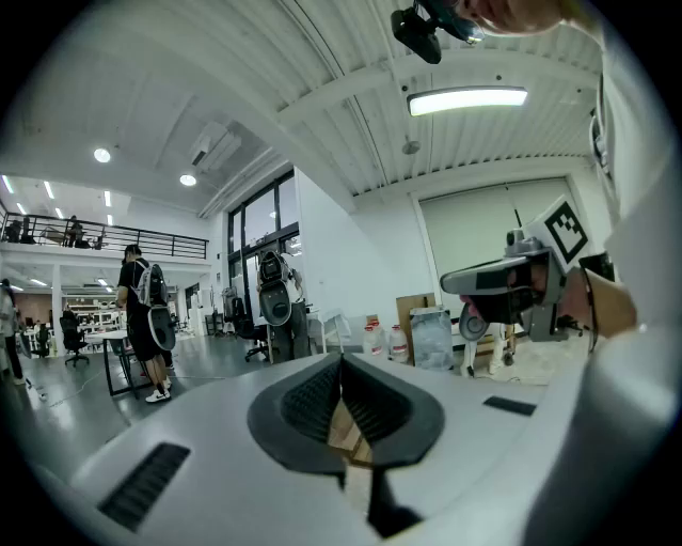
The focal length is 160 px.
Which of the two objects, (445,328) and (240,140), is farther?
(240,140)

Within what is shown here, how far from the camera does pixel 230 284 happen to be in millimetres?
5049

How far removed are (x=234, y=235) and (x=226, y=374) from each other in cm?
497.2

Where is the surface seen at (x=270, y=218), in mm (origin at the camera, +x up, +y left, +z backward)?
(1619, 2083, -4430)

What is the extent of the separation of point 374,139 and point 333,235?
1.849m

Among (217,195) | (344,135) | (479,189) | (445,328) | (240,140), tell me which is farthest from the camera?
(217,195)

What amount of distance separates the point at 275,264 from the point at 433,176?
289.9cm

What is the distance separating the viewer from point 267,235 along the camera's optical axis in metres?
4.276

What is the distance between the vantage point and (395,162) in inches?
82.19

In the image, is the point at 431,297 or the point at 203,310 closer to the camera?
the point at 431,297

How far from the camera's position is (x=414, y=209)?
256.3cm

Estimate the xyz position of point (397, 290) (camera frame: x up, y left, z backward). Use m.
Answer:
(-0.290, -0.958, -2.644)

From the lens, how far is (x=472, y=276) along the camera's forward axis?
0.161 metres

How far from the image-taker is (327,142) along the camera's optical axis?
1589mm

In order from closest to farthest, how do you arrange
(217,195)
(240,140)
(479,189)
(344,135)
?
(344,135), (479,189), (240,140), (217,195)

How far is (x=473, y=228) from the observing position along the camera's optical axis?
228.4 cm

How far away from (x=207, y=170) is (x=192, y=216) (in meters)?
2.222

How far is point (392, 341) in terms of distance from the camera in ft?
7.426

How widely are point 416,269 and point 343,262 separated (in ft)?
4.360

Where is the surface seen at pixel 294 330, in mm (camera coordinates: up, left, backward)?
(-644, 522, -1703)

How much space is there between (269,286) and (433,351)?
2.207m

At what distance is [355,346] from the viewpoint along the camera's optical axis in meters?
2.709

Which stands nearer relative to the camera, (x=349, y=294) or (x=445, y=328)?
(x=445, y=328)
